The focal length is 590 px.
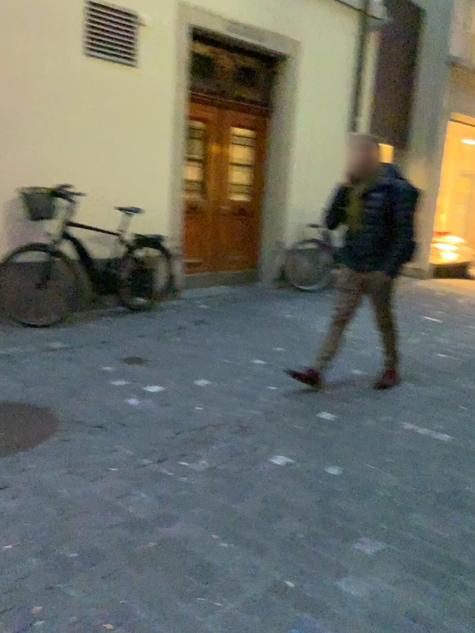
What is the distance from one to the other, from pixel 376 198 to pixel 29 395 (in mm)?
2461

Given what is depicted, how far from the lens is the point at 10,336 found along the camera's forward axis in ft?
15.4

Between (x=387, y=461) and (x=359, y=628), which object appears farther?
(x=387, y=461)

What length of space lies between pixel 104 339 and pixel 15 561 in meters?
2.84

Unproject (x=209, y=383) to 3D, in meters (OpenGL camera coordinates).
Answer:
(-0.18, -0.45, -3.94)

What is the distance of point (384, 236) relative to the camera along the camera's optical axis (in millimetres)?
3817

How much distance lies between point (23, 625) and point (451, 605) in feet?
4.28

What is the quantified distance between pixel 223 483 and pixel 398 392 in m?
1.78

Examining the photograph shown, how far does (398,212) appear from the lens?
3.81 metres

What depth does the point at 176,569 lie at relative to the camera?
1.99 metres

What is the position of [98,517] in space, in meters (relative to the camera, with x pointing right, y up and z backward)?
(-0.54, -0.79, -2.31)

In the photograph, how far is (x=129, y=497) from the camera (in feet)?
8.09

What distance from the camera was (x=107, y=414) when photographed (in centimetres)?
335

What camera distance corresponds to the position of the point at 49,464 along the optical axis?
2750 mm

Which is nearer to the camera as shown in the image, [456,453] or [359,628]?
[359,628]

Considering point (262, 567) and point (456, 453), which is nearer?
point (262, 567)

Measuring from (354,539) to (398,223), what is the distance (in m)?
2.28

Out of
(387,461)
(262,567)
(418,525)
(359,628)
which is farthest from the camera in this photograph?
(387,461)

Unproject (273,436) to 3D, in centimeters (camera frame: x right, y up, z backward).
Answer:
(19, -64, -314)

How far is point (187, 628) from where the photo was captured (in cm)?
173

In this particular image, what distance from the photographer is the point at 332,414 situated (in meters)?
3.50

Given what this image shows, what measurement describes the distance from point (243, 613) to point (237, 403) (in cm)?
186

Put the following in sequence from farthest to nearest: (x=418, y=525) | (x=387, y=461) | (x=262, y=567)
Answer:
1. (x=387, y=461)
2. (x=418, y=525)
3. (x=262, y=567)
